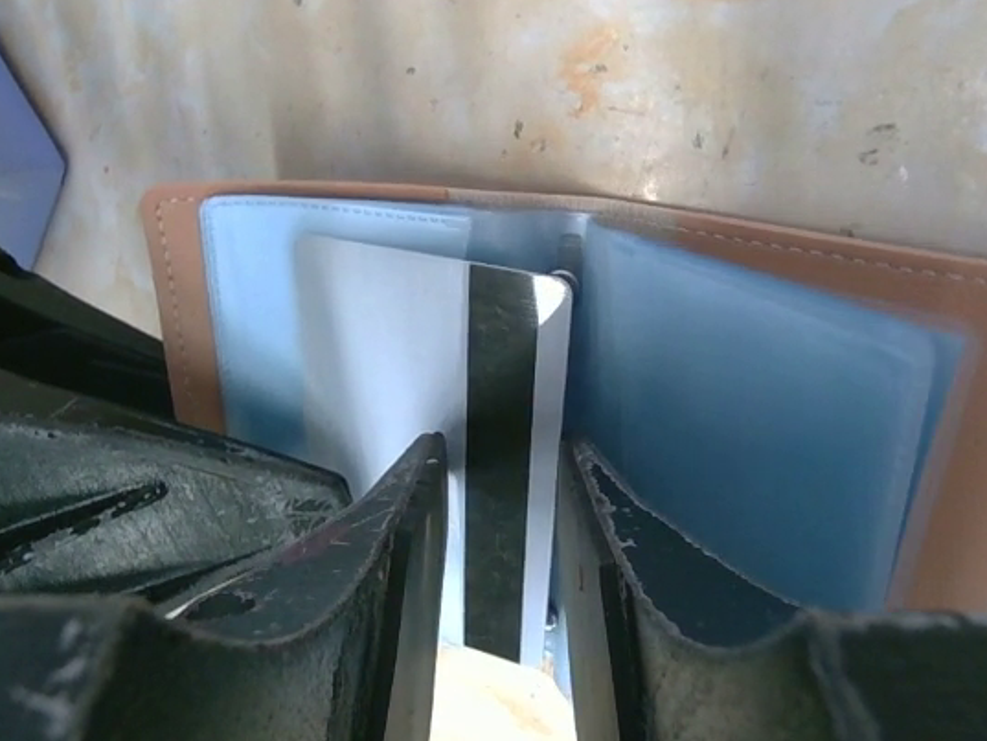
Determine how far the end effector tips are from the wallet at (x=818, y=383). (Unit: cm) 6.1 cm.
